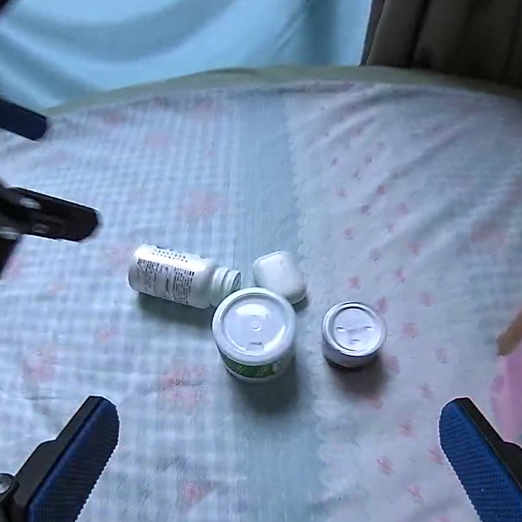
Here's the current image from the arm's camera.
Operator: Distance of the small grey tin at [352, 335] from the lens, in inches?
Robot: 12.4
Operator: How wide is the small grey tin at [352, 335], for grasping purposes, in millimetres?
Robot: 54
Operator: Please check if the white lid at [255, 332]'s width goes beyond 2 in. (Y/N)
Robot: Y
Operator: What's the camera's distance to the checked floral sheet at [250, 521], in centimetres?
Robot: 27.2
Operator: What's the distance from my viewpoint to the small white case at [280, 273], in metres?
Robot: 0.372
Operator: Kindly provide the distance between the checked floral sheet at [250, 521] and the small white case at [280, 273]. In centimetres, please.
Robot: 23.0
